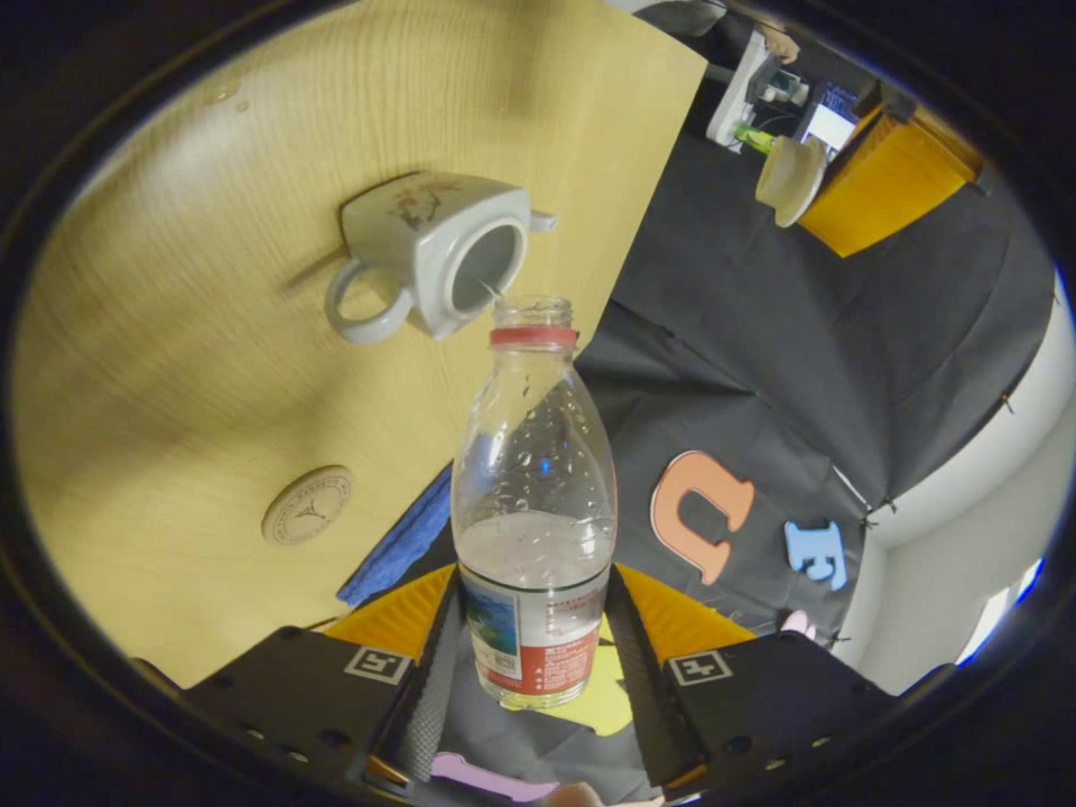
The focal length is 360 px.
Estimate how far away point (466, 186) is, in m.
0.140
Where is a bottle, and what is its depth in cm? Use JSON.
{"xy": [532, 474], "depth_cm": 10.2}
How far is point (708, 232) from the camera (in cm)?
71.6
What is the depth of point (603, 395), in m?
0.829
